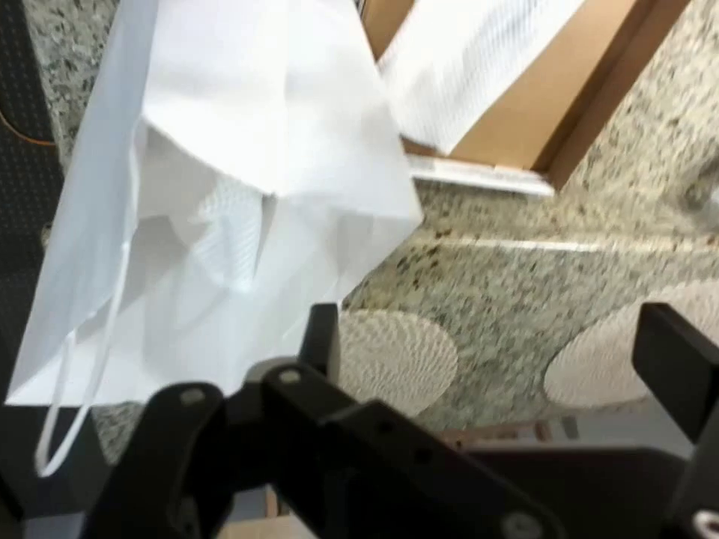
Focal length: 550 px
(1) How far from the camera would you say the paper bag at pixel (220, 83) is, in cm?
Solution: 23.8 centimetres.
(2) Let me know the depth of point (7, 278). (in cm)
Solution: 166.7 centimetres.
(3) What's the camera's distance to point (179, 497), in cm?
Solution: 8.4 centimetres.
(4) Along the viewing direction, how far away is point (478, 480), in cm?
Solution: 7.6 centimetres.
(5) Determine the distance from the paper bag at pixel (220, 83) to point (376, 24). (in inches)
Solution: 13.8 inches.
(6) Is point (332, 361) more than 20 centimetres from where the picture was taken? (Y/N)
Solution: N.
